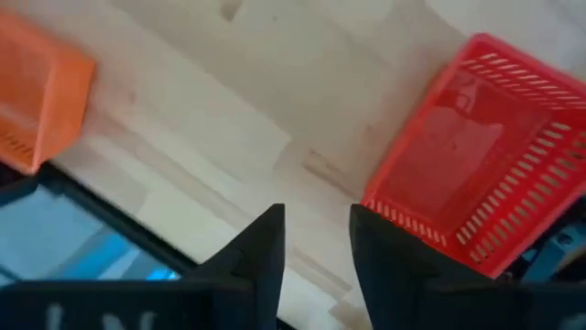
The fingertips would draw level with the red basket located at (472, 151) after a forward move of 0.138 m.
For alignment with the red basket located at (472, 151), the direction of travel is right.
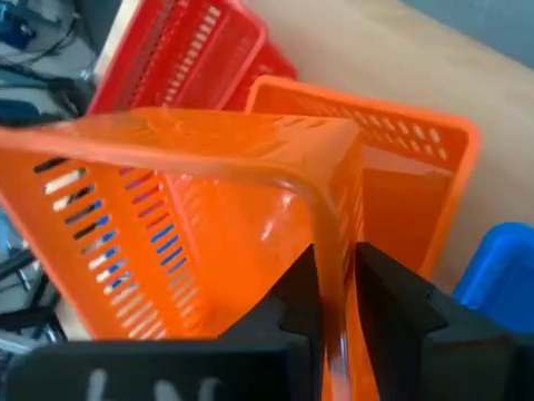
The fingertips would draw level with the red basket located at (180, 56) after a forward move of 0.203 m.
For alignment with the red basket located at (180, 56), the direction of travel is left.
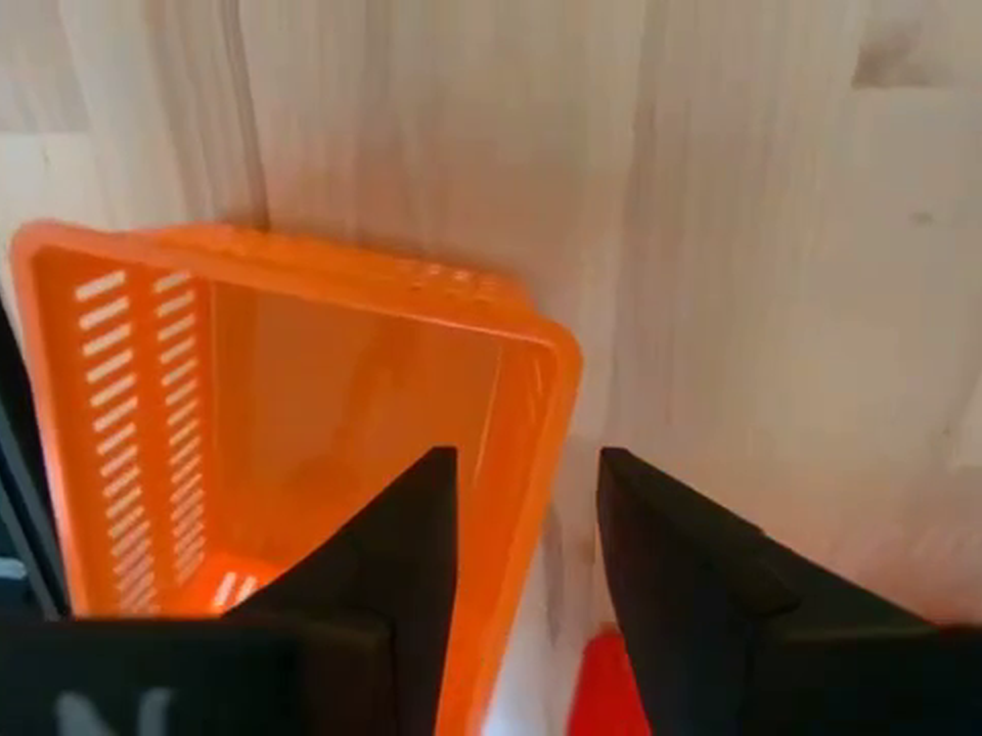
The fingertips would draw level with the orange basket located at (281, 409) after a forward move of 0.096 m.
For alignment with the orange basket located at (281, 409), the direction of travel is left.
